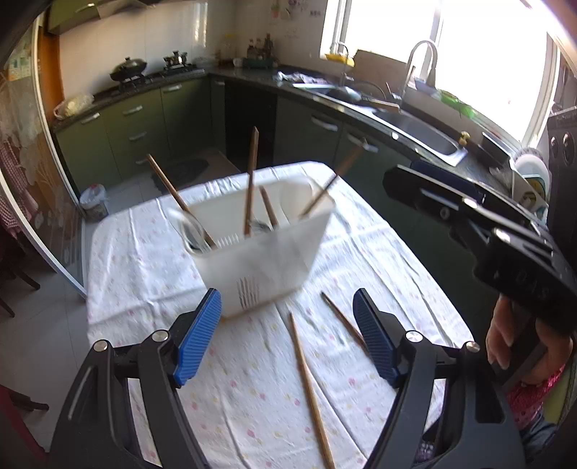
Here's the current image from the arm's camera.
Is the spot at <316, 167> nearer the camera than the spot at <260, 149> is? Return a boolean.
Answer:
true
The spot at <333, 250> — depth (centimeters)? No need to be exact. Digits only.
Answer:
37
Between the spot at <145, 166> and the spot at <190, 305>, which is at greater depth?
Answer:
spot at <145, 166>
